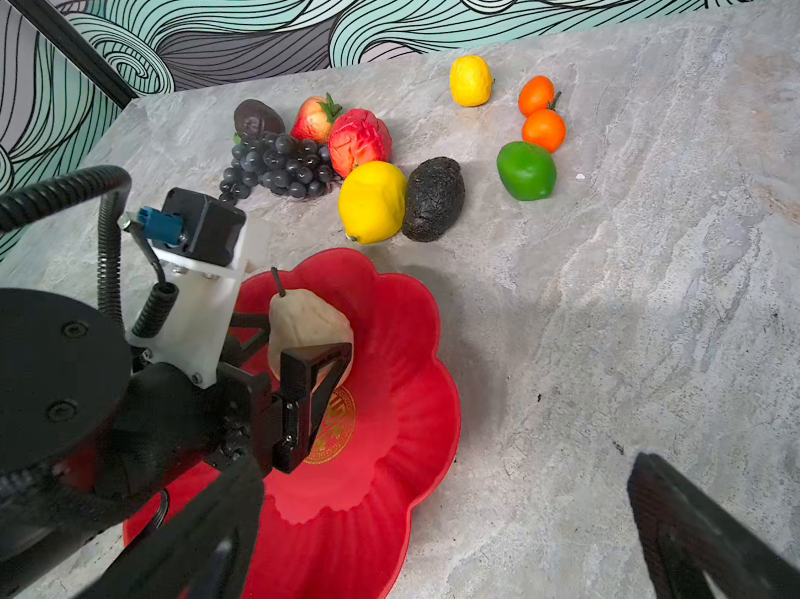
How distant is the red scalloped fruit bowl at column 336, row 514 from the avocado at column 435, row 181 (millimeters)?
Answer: 262
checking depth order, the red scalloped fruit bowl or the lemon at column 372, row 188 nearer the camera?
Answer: red scalloped fruit bowl
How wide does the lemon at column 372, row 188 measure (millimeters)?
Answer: 64
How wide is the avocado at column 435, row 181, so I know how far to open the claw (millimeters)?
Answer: 55
